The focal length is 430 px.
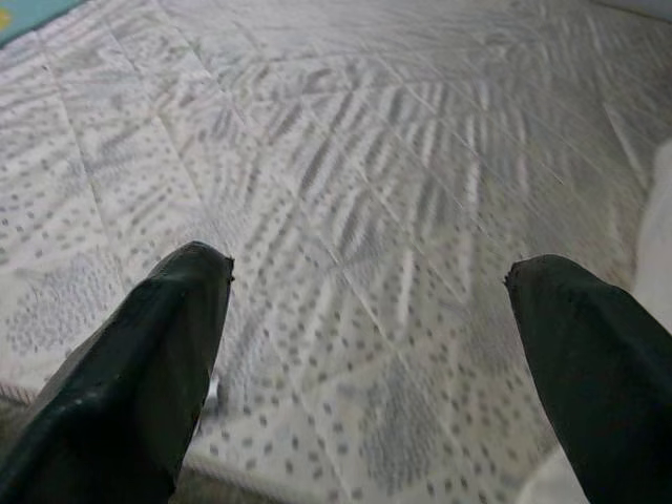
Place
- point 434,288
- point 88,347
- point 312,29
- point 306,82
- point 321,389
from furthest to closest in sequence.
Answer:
1. point 312,29
2. point 306,82
3. point 434,288
4. point 321,389
5. point 88,347

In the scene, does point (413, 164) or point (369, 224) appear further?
point (413, 164)

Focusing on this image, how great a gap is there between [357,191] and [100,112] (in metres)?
0.34

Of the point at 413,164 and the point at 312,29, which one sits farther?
the point at 312,29

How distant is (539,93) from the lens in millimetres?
776

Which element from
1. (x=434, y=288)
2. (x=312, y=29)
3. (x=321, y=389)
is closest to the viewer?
(x=321, y=389)

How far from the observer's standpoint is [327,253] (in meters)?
0.46

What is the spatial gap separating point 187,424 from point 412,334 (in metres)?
0.36

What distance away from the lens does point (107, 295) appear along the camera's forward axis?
1.265 ft

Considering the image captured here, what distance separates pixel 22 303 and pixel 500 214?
52.0 centimetres

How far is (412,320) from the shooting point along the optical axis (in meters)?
0.42

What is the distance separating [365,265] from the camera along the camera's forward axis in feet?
1.50

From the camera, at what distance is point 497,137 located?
0.66 meters

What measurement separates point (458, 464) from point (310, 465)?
121 millimetres

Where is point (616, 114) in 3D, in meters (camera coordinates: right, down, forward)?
(0.526, -0.249, 0.790)

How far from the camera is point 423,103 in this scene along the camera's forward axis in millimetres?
678

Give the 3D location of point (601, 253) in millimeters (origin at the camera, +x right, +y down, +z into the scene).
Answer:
(342, 5, 544)

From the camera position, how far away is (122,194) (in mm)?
458

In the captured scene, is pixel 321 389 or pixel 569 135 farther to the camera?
pixel 569 135

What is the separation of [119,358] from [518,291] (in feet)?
0.27

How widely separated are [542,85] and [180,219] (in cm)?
71.0

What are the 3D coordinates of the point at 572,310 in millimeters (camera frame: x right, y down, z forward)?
(43, 11, 76)

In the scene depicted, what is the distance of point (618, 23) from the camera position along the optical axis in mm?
1074
